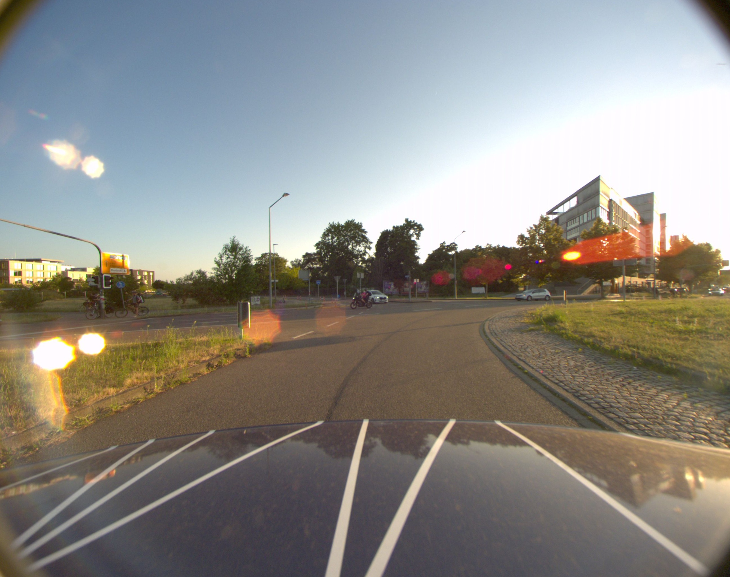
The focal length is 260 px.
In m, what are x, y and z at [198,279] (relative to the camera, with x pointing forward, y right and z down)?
(26.58, -17.45, -1.22)

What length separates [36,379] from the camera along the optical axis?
4.48 metres

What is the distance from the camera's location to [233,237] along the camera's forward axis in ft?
94.5

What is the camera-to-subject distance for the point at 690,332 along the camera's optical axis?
6.57 m

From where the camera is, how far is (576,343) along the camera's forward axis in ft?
21.1

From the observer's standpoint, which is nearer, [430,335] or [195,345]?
[195,345]

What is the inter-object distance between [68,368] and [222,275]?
25.2 metres

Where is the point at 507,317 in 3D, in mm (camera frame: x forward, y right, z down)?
(12920, 7127, 1306)

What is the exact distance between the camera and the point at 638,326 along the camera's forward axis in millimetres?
8255

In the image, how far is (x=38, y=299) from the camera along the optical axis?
82.1 feet

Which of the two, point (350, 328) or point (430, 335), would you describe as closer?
point (430, 335)

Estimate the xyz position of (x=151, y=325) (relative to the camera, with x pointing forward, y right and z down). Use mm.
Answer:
(14226, -11904, 1888)

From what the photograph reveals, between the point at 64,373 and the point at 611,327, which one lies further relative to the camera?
the point at 611,327

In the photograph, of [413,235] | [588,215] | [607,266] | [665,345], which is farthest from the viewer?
[588,215]

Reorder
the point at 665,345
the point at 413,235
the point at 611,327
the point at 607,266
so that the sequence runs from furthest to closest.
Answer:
1. the point at 413,235
2. the point at 607,266
3. the point at 611,327
4. the point at 665,345

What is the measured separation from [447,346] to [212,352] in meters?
6.00

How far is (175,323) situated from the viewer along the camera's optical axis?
14.8 metres

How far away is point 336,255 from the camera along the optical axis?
66364 millimetres

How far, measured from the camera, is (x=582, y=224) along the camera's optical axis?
70.6 m

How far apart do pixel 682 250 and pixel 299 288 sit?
8495cm

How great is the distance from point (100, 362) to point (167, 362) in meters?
1.60

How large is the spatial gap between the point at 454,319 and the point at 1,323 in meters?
22.0

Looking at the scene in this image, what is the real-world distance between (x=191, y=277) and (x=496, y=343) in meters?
29.5
